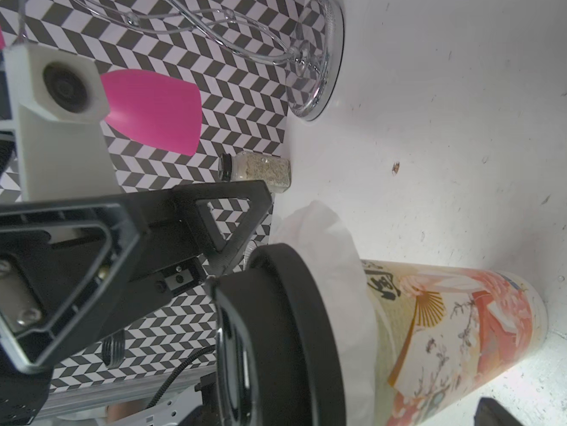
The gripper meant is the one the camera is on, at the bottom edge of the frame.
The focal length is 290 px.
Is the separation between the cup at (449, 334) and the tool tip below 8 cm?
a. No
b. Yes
b.
